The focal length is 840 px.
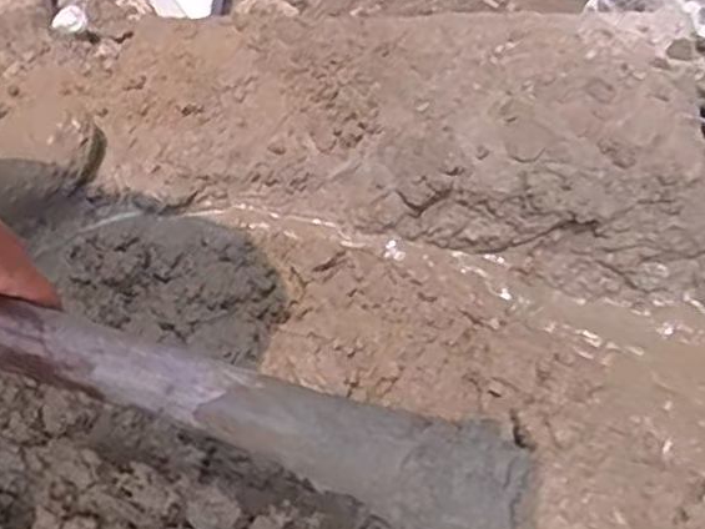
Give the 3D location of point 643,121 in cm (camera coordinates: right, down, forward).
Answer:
(28.3, -14.0, 84.7)

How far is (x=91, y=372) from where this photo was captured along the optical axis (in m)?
0.365

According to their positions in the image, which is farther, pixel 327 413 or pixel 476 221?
pixel 476 221

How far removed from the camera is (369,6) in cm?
122.1

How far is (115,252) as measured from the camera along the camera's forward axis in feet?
2.681

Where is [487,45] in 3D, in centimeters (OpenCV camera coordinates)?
(14.3, -23.4, 90.7)

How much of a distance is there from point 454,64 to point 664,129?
8.49 inches

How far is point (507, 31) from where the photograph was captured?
0.922m

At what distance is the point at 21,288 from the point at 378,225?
51.4cm

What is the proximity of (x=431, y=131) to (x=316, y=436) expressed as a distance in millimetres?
516

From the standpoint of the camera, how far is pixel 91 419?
0.676m

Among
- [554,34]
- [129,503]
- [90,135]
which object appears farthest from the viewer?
[554,34]

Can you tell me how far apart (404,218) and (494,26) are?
9.90 inches

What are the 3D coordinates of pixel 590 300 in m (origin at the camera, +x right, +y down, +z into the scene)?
(0.239, 0.035, 0.877)

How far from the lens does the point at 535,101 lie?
2.835 ft

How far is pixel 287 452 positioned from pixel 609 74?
0.630 m

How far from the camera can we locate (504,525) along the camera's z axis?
39.0 cm

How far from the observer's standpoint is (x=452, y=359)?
784 millimetres

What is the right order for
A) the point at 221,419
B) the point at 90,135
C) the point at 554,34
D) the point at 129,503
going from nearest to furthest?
1. the point at 221,419
2. the point at 129,503
3. the point at 90,135
4. the point at 554,34

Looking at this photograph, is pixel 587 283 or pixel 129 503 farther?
pixel 587 283

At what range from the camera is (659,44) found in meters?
0.890

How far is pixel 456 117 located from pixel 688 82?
240 mm

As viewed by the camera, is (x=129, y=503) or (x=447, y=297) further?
(x=447, y=297)
